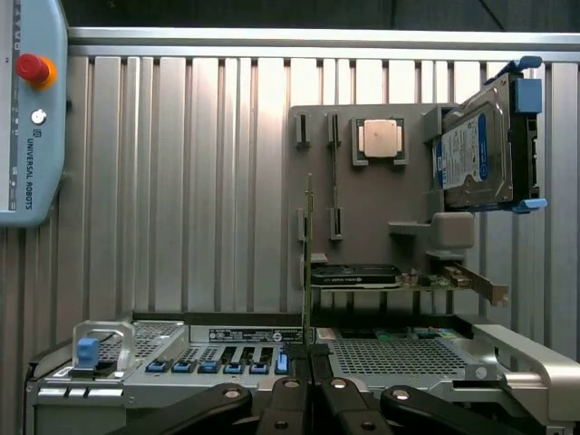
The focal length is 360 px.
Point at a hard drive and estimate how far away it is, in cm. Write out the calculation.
Position in the image: (484, 154)
Edges: (482, 89), (487, 209)
Size in pixels = sqrt((487 - 482)^2 + (209 - 89)^2) = 120 px
True size: about 10.5 cm
Distance from the camera = focal length * true size / size in pixels = 360 * 10.5 / 120 = 31.5 cm
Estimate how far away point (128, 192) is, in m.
0.428
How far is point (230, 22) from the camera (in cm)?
128.0
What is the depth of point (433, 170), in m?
0.410
